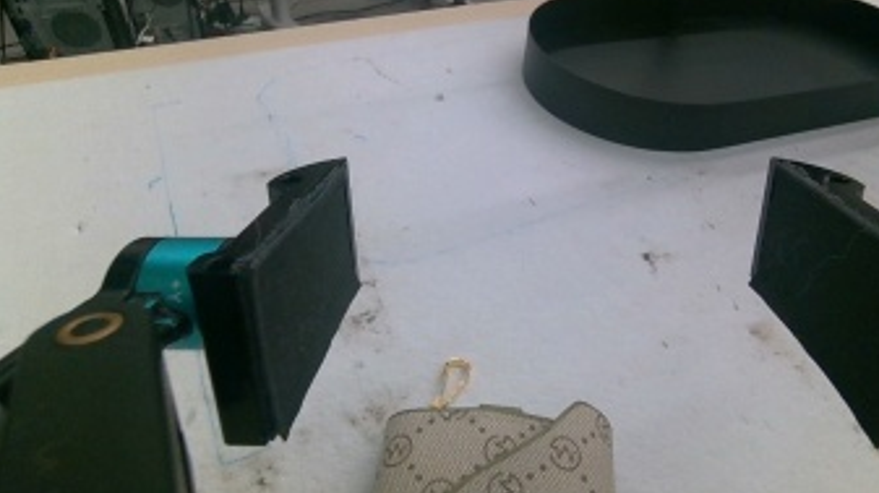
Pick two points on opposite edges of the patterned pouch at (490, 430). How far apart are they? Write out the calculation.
True size: about 6.2 cm
Opposite edges: (384, 430), (611, 430)
Size in pixels = 611 - 384 = 227 px
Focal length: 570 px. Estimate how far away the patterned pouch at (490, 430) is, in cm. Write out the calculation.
Distance from the camera = focal length * true size / size in pixels = 570 * 6.2 / 227 = 15.6 cm
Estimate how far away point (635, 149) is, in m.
0.306
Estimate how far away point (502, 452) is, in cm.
14.5
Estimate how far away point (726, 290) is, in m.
0.231
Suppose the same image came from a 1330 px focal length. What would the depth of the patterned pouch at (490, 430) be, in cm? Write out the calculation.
Distance from the camera = focal length * true size / size in pixels = 1330 * 6.2 / 227 = 36.3 cm
